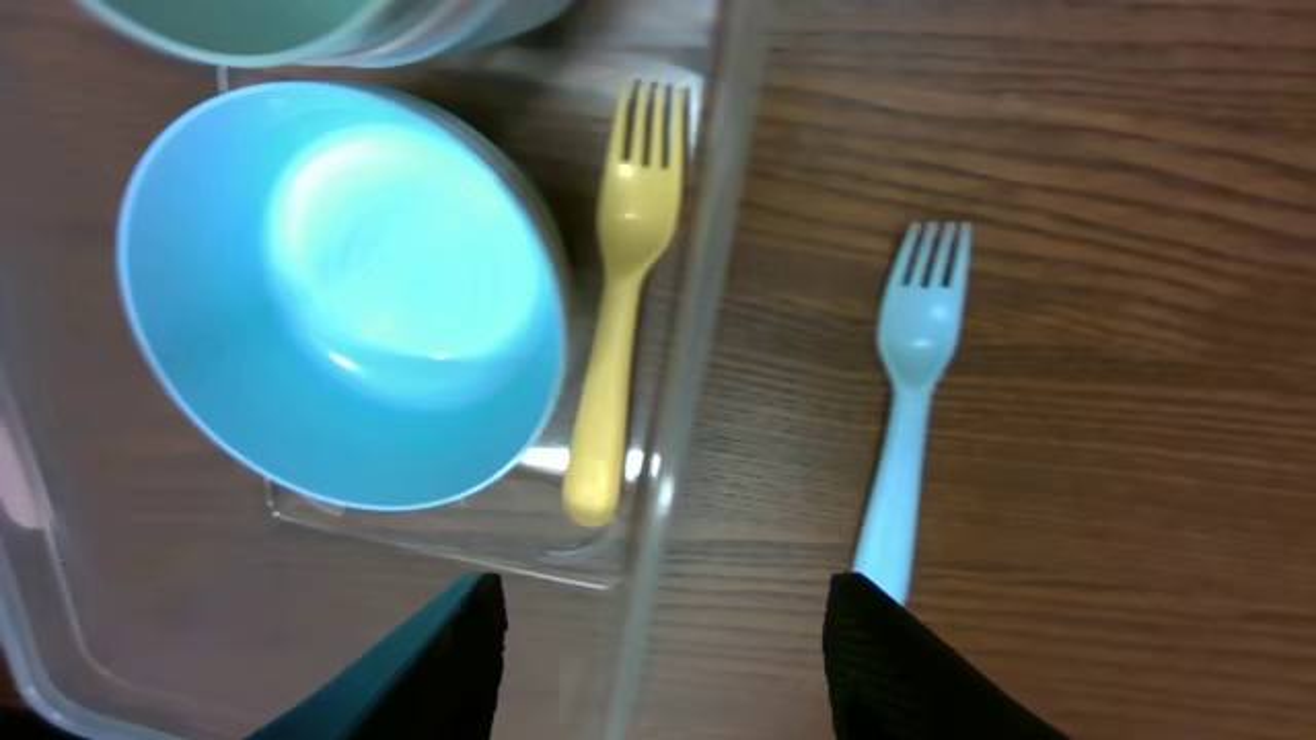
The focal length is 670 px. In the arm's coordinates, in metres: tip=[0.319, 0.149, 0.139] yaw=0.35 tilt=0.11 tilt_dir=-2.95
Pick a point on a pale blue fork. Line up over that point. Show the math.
Pale blue fork: pixel (920, 319)
Going straight down, the gripper lands at: (699, 299)
Error right in the image ≈ 0.071 m
Error up in the image ≈ 0.000 m
Image right, in the arm's axes = (cos(yaw), sin(yaw)) = (cos(0.35), sin(0.35)) = (0.939, 0.343)
Image up, in the arm's axes = (-sin(yaw), cos(yaw)) = (-0.343, 0.939)
Move = error right * image right + error up * image up = 0.071 * (0.939, 0.343) + 0.000 * (-0.343, 0.939) = (0.067, 0.024) m
Target = tip + move = (0.319, 0.149) + (0.067, 0.024) = (0.386, 0.173) m
Length of the move = sqrt(0.067^2 + 0.024^2) = 0.071 m
Lined up before moving (within 0.02 m)? 0.071 >= 0.02, so no
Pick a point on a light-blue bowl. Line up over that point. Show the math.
Light-blue bowl: pixel (344, 268)
Going straight down, the gripper lands at: (699, 299)
Error right in the image ≈ -0.115 m
Error up in the image ≈ 0.012 m
Image right, in the arm's axes = (cos(yaw), sin(yaw)) = (cos(0.35), sin(0.35)) = (0.939, 0.343)
Image up, in the arm's axes = (-sin(yaw), cos(yaw)) = (-0.343, 0.939)
Move = error right * image right + error up * image up = -0.115 * (0.939, 0.343) + 0.012 * (-0.343, 0.939) = (-0.112, -0.028) m
Target = tip + move = (0.319, 0.149) + (-0.112, -0.028) = (0.207, 0.121) m
Length of the move = sqrt((-0.112)^2 + (-0.028)^2) = 0.115 m
Lined up before moving (within 0.02 m)? 0.115 >= 0.02, so no
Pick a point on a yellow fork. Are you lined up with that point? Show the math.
Yellow fork: pixel (646, 151)
Going straight down, the gripper lands at: (699, 299)
Error right in the image ≈ -0.018 m
Error up in the image ≈ 0.048 m
Image right, in the arm's axes = (cos(yaw), sin(yaw)) = (cos(0.35), sin(0.35)) = (0.939, 0.343)
Image up, in the arm's axes = (-sin(yaw), cos(yaw)) = (-0.343, 0.939)
Move = error right * image right + error up * image up = -0.018 * (0.939, 0.343) + 0.048 * (-0.343, 0.939) = (-0.033, 0.039) m
Target = tip + move = (0.319, 0.149) + (-0.033, 0.039) = (0.286, 0.188) m
Length of the move = sqrt((-0.033)^2 + 0.039^2) = 0.051 m
Lined up (within 0.02 m)? 0.051 >= 0.02, so no
